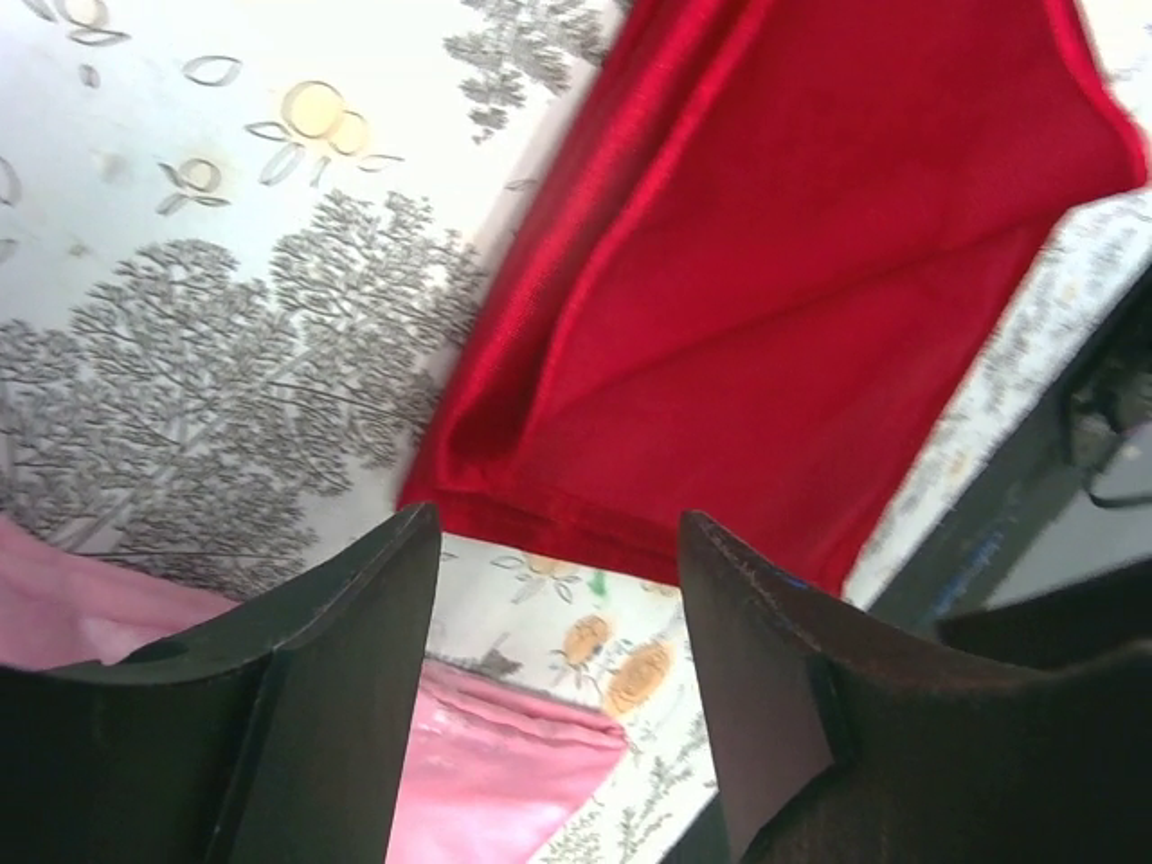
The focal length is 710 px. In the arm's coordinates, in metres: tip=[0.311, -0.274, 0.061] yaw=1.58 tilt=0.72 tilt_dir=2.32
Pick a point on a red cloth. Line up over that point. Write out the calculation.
Red cloth: pixel (798, 206)
Spot straight below the gripper: (478, 461)
Error right in the picture ≈ 0.111 m
Error up in the picture ≈ 0.055 m
Picture right, in the arm's axes = (cos(yaw), sin(yaw)) = (cos(1.58), sin(1.58)) = (-0.009, 1.000)
Picture up, in the arm's axes = (-sin(yaw), cos(yaw)) = (-1.000, -0.009)
Move = error right × picture right + error up × picture up = 0.111 × (-0.009, 1.000) + 0.055 × (-1.000, -0.009) = (-0.056, 0.111) m
Target = tip + move = (0.311, -0.274) + (-0.056, 0.111) = (0.255, -0.163) m
Distance to move = √((-0.056)² + 0.111²) = 0.124 m
Lined up before moving (within 0.02 m)? 0.124 ≥ 0.02, so no
